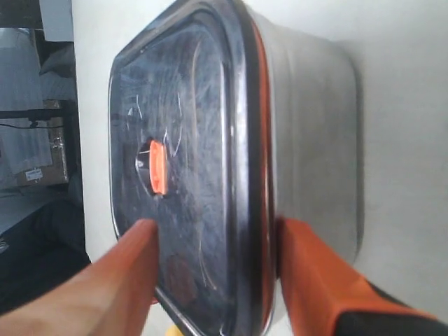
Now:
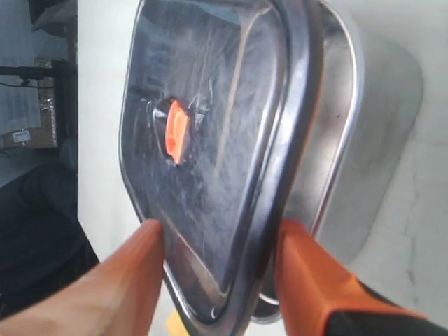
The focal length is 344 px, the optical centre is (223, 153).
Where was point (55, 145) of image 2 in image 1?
[66, 180]
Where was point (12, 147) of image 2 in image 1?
[25, 185]
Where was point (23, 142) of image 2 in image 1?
[35, 180]
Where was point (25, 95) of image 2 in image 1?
[36, 135]
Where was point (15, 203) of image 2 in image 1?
[27, 241]
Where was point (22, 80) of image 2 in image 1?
[30, 122]
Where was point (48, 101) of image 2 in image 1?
[58, 139]
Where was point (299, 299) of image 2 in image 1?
on the gripper
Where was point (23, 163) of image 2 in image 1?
[36, 201]
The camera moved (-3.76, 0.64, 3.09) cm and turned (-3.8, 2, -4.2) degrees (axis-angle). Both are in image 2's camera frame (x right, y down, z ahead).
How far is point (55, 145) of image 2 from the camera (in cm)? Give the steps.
Match in image 1: (66, 180)
Lens distortion: small
Corrected for the turn = (66, 180) rotated by (3.8, -2, 4.2) degrees = (51, 145)
Parallax in x = 51 - 55 = -4 px, too small to triangulate
Estimated depth ≈ 184.4 cm
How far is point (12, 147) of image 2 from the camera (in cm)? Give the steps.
Match in image 1: (25, 185)
Lens distortion: small
Corrected for the turn = (25, 185) rotated by (3.8, -2, 4.2) degrees = (8, 147)
Parallax in x = 8 - 12 = -4 px, too small to triangulate
Estimated depth ≈ 177.5 cm
